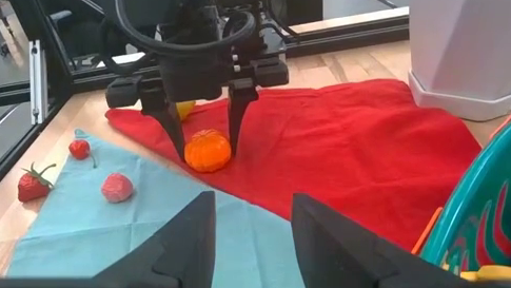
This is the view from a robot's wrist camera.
- Check: the orange lies to the left of the end effector?
- yes
- Is the basket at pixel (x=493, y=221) left or right of the gripper, and by how much?
- About 0.169 m right.
- how far ahead of the gripper tips is the basket along its axis
- That'd be 0.101 m.
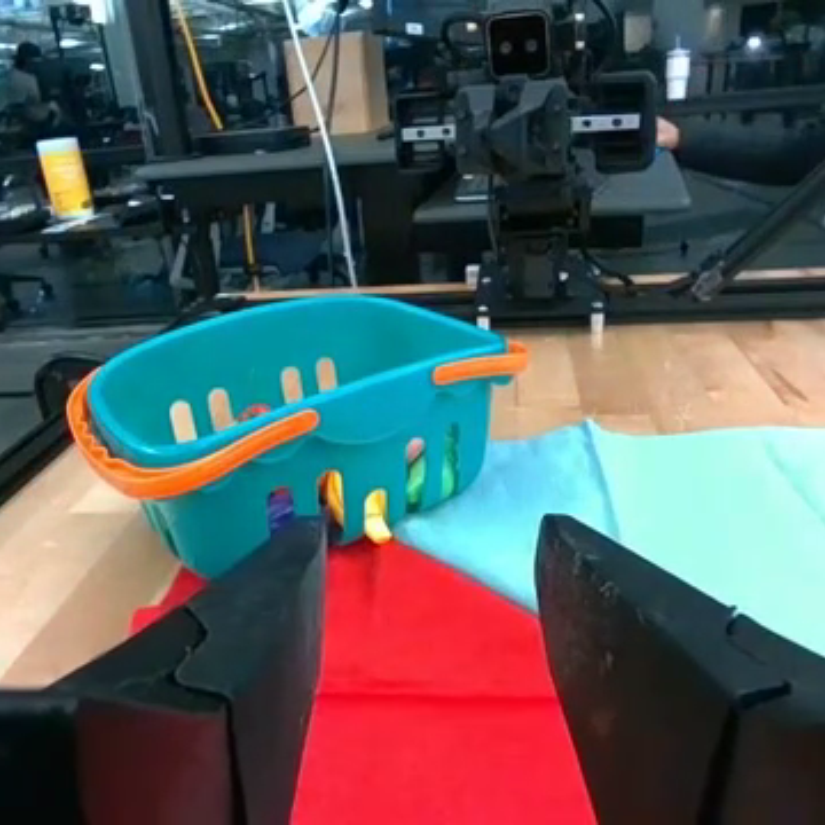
- Check: the basket at pixel (x=296, y=436) lies to the left of the end effector?
- yes
- how far ahead of the gripper tips is the basket at pixel (x=296, y=436) along its axis
- That'd be 0.218 m.
